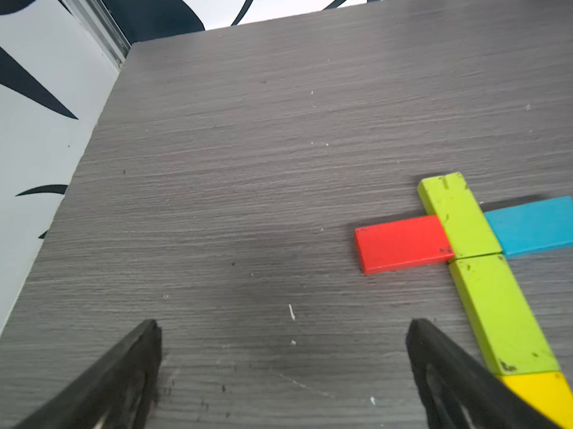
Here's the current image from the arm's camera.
For a straight-on approach to the yellow block located at (544, 389), shift the end effector 143 millimetres right and 64 millimetres down.
To be level with the red block located at (406, 243), the gripper must still advance 86 millimetres.
The gripper-frame move from the fingertips to the green block located at (511, 340) is 135 millimetres right, 52 millimetres down and 34 millimetres forward.
Relative to the end effector, the blue block located at (549, 224) falls on the right.
